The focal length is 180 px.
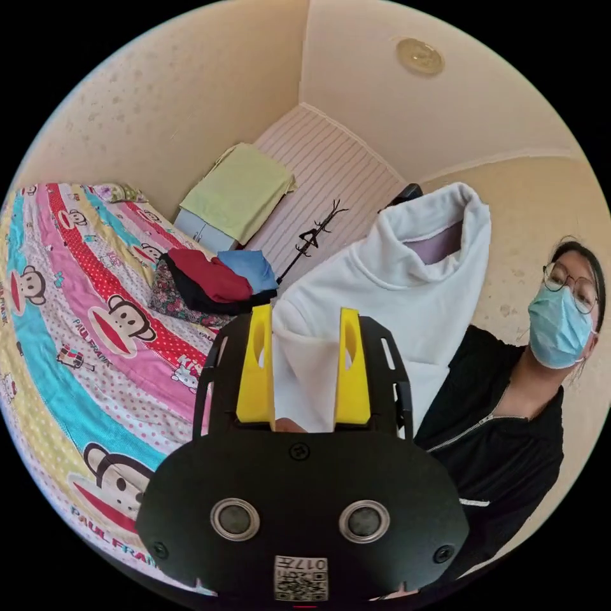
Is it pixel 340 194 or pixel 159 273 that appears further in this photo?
pixel 340 194

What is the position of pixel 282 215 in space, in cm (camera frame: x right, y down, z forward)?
(-36.5, -141.8, 240.5)

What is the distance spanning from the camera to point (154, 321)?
0.451m

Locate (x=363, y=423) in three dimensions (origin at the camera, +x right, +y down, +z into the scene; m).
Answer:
(0.022, 0.043, 0.060)

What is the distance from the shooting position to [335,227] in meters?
2.584

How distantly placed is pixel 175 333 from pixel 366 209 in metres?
3.002

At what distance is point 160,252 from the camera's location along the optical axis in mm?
729

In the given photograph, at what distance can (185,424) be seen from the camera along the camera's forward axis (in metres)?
0.294

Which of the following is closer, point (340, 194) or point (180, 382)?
point (180, 382)

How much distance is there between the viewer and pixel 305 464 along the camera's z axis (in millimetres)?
43

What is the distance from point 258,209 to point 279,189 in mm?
383

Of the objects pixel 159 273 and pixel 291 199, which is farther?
pixel 291 199

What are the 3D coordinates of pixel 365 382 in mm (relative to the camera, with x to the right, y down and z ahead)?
(25, 31, 75)

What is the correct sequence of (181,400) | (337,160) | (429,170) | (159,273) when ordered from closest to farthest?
(181,400), (159,273), (429,170), (337,160)

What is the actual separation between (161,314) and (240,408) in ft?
2.125

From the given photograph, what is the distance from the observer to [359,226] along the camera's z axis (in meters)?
2.628

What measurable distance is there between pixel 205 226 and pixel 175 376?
210.6cm

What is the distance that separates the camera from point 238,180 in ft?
5.833

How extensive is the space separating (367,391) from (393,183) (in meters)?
3.536

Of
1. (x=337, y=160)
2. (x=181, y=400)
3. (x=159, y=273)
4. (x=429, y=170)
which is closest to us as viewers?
(x=181, y=400)

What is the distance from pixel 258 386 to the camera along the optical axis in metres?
0.072

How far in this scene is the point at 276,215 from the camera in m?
2.391

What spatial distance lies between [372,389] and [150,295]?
2.365 ft
